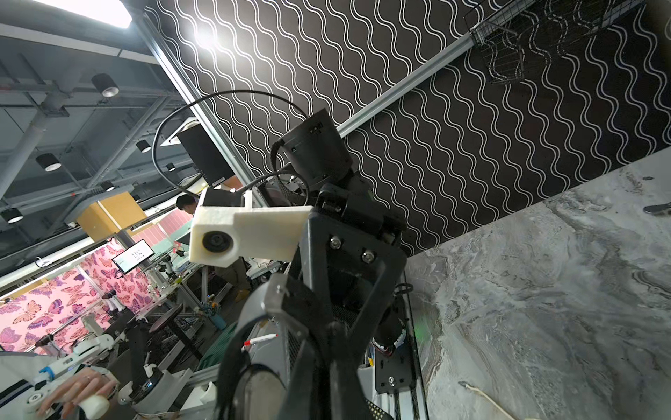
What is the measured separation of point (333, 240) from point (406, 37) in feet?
1.95

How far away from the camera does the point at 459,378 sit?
35.9 centimetres

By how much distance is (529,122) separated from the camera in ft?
1.88

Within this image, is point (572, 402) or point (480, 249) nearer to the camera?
point (572, 402)

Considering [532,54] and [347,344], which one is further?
[532,54]

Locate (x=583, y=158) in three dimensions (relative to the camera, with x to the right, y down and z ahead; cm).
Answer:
(63.7, -10.7, 57.6)

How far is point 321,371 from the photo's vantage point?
7.2 cm

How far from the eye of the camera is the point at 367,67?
1.924 feet

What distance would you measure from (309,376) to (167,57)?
83.1 centimetres

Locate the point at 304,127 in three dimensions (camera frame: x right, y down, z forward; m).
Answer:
(-0.019, -0.067, 0.217)

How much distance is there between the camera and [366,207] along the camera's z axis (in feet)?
0.50

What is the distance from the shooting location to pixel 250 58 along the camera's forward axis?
0.63m

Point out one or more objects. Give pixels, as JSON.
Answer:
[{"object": "strap", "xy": [232, 345]}]

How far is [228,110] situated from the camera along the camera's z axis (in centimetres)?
69.1

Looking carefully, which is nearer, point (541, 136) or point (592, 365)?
point (592, 365)

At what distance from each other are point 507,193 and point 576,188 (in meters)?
0.13

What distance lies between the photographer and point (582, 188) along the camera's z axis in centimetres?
51.7

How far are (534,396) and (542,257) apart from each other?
0.799 feet
